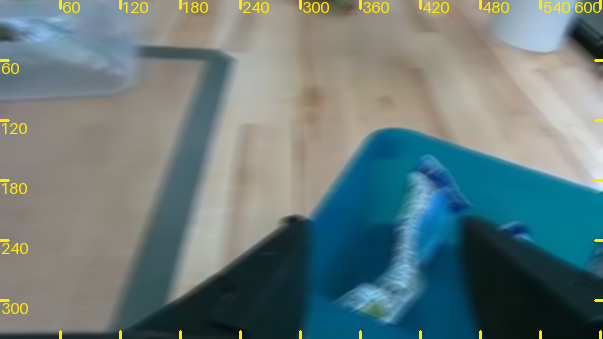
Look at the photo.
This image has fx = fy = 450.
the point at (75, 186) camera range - 310 mm
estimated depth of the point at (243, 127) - 368 mm
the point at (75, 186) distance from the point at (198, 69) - 175 mm
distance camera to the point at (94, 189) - 308 mm
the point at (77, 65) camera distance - 369 mm
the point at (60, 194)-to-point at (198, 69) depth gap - 136 mm
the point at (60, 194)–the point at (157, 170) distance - 60 mm
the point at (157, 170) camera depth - 326 mm
